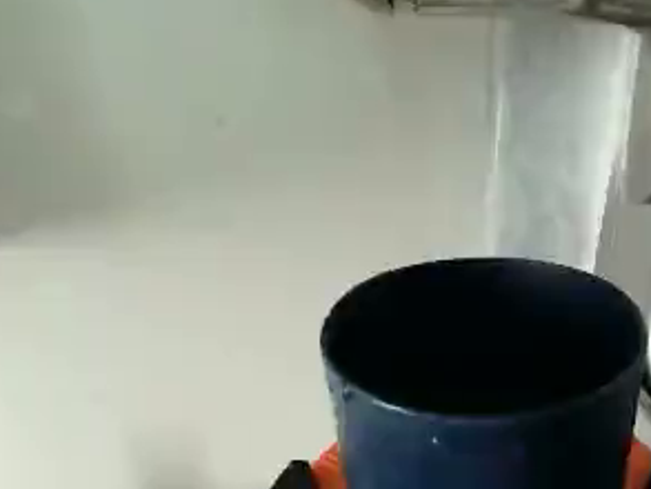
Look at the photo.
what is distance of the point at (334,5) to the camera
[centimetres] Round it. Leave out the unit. 42
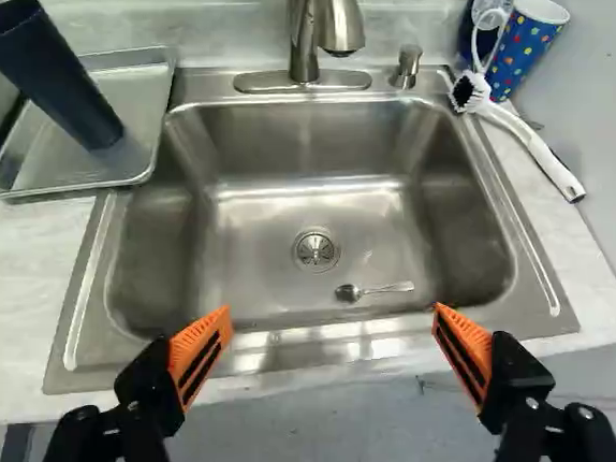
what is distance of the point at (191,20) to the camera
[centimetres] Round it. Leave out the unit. 49
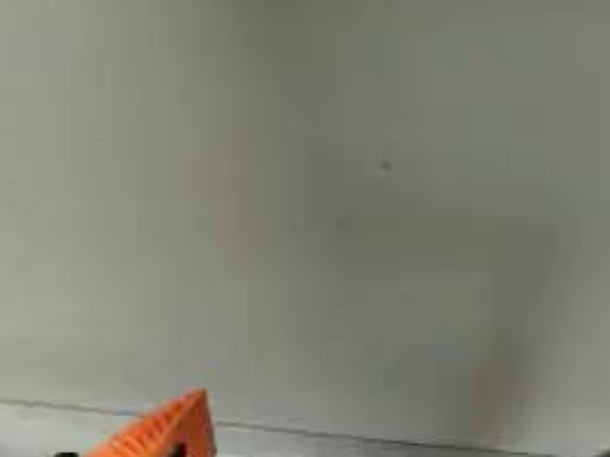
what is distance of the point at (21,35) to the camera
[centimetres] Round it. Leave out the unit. 27
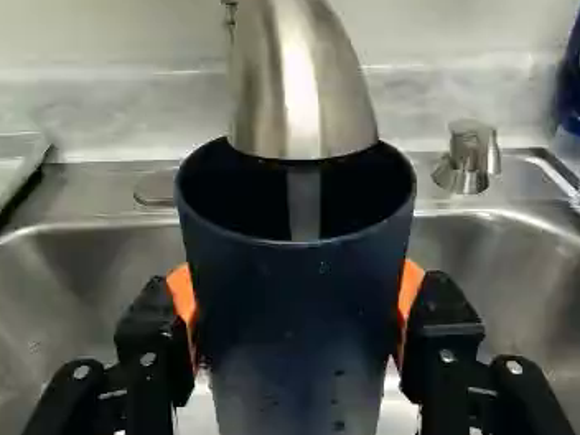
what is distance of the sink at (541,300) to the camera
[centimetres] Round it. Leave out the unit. 35
